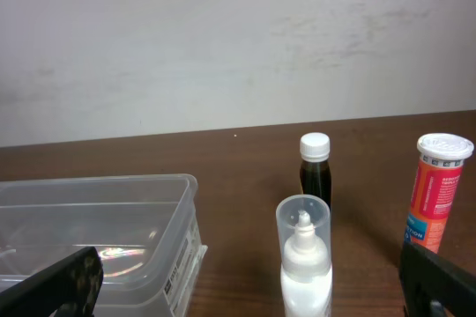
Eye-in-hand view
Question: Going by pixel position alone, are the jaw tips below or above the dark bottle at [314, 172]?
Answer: below

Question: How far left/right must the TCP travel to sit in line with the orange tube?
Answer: right: 0.153 m

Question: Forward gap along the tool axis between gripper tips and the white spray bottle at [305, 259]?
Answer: 0.045 m

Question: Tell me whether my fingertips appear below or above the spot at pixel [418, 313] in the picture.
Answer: above

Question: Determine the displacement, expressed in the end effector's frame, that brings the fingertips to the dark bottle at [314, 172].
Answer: right: 0.078 m, down: 0.067 m, forward: 0.196 m

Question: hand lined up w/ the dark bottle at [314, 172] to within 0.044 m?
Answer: nope

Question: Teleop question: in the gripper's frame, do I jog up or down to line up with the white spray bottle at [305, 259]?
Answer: down

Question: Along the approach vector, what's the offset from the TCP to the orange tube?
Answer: 0.119 m

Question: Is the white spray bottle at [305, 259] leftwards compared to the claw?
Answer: nope

